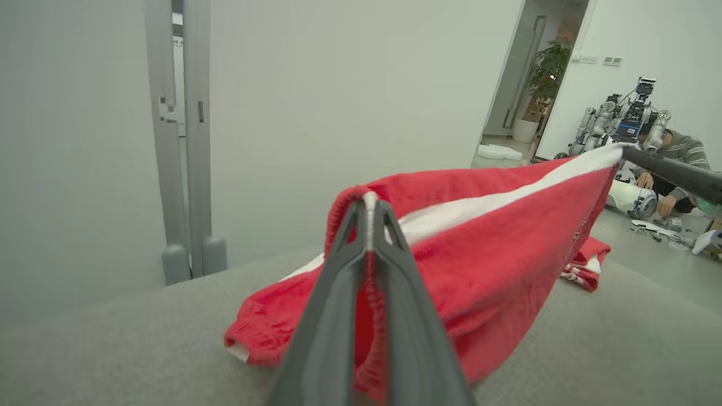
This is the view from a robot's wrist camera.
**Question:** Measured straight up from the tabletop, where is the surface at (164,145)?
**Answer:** Its height is 8.1 cm.

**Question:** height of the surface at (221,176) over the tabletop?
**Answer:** It's 2.2 cm up.

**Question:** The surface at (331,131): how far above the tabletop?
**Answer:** It's 11.9 cm up.

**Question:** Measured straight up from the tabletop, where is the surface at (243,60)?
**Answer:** Its height is 23.1 cm.

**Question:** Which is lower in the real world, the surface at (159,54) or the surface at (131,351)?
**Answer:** It's the surface at (131,351).

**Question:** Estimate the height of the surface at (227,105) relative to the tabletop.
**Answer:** Its height is 15.3 cm.

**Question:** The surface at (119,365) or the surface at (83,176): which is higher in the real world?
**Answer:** It's the surface at (83,176).

